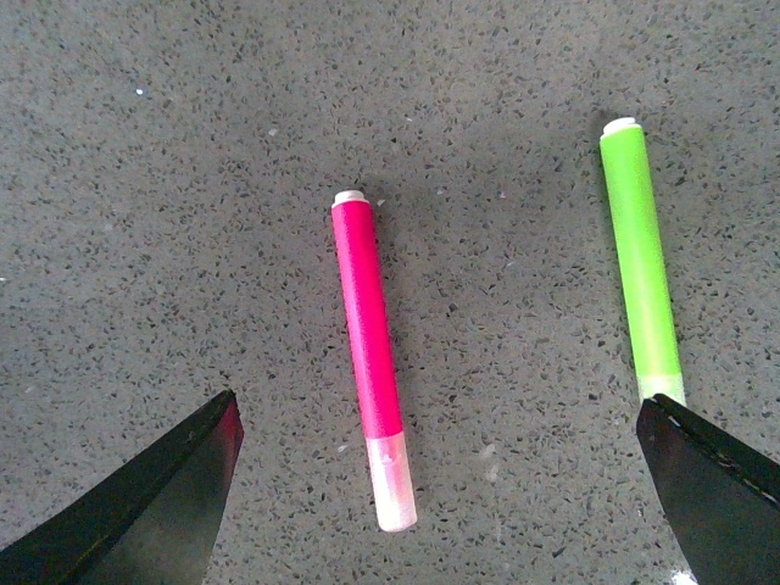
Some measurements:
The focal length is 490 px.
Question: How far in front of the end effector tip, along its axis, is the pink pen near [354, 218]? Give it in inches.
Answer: 4 inches.

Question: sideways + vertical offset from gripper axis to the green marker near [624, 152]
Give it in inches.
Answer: Right 3 inches, then up 1 inch.

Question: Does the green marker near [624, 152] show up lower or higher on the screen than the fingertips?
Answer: The green marker near [624, 152] is higher in the frame.

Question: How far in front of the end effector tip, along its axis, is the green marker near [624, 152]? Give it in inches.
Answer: 4 inches.

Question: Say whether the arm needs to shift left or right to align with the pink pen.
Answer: Left.

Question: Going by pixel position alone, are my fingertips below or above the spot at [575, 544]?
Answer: The fingertips appear above the spot at [575, 544] in the image.

